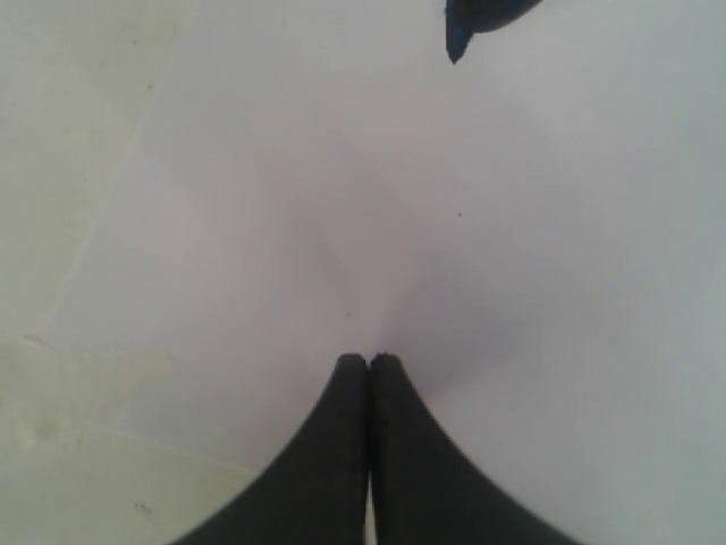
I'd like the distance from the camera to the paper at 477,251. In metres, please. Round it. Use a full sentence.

The paper at 477,251 appears at a camera distance of 0.15 m.

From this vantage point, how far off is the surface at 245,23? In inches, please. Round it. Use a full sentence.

The estimated depth of the surface at 245,23 from the camera is 5 in.

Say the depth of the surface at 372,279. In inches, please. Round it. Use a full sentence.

From the lens, the surface at 372,279 is about 6 in away.

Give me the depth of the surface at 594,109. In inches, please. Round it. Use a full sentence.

The z-distance from the camera to the surface at 594,109 is 7 in.

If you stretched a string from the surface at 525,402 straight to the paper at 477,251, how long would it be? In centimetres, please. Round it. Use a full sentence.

The Euclidean distance from the surface at 525,402 to the paper at 477,251 measures 4 cm.

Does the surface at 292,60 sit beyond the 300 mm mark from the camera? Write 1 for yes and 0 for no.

0

